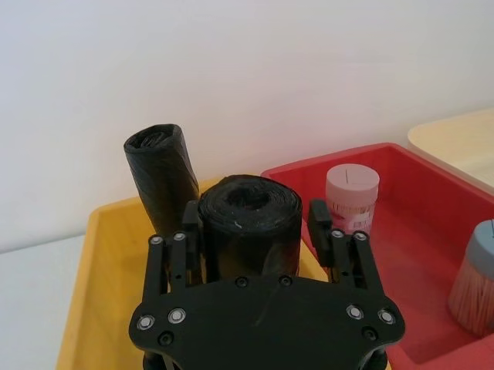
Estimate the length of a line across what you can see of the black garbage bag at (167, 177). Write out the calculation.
Real size: about 3.9 cm
Edges: (137, 188), (192, 170)
Apparent size = sqrt((192 - 137)^2 + (188 - 170)^2) = 58 px
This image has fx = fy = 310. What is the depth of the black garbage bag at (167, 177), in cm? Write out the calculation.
Distance from the camera = focal length * real size / apparent size = 310 * 3.9 / 58 = 20.8 cm
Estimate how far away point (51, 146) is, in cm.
31.4
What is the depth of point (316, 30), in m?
0.35
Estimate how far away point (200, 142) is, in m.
0.35
